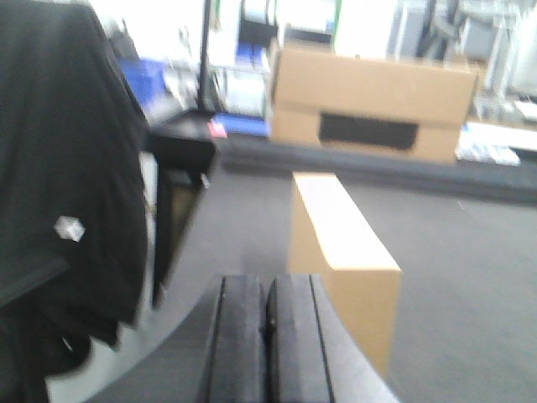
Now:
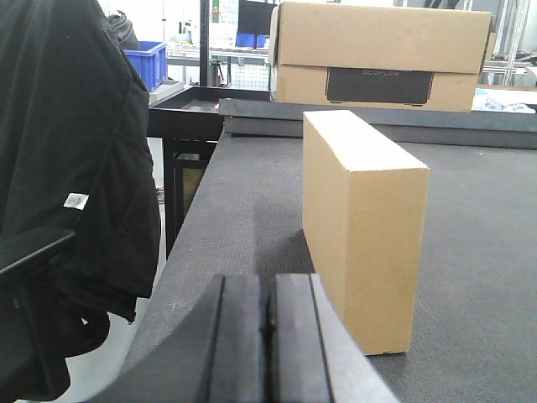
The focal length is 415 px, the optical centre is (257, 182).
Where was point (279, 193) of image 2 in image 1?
[268, 240]
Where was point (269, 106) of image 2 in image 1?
[263, 143]
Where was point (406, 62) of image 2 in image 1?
[396, 112]
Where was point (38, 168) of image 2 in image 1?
[34, 193]
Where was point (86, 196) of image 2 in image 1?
[79, 223]
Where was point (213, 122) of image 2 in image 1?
[207, 147]
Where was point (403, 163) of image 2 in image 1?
[378, 261]
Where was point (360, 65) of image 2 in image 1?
[352, 111]
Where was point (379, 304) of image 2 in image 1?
hidden
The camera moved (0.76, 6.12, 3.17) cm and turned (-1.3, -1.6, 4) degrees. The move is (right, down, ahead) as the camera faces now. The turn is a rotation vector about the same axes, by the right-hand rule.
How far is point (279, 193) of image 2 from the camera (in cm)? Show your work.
Same point in image 1: (268, 240)
Lens distortion: small
Without the rotation = (268, 240) rotated by (1.3, 1.6, -4) degrees = (283, 229)
Shift in y = 229 - 193 = 36 px
Pixels from centre = 229 - 182 = 47 px
Depth = (focal length · move down - pixels from centre · move ahead) / shift = (415 · 6.12 - 47 · 3.17) / 36 = (2539.8 - 148.99) / 36 = 2390.81 / 36 = 66.4 cm
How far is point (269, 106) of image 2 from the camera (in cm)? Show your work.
Same point in image 1: (263, 143)
Lens distortion: small
Without the rotation = (263, 143) rotated by (1.3, 1.6, -4) degrees = (272, 133)
Shift in y = 133 - 106 = 27 px
Pixels from centre = 133 - 182 = -49 px
Depth = (focal length · move down - pixels from centre · move ahead) / shift = (415 · 6.12 - (-49) · 3.17) / 27 = (2539.8 - (-155.33)) / 27 = 2695.13 / 27 = 99.8 cm
